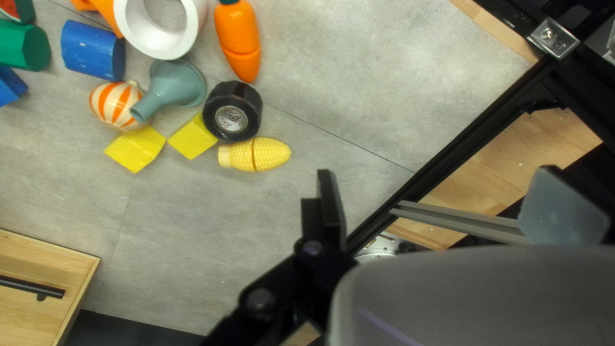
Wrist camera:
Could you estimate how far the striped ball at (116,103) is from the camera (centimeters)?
30.9
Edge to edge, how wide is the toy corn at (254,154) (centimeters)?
3.6
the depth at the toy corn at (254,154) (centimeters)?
36.2
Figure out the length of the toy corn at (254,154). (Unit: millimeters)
79
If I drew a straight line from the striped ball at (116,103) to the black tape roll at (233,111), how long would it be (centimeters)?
10.2
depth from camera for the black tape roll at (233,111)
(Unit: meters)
0.328
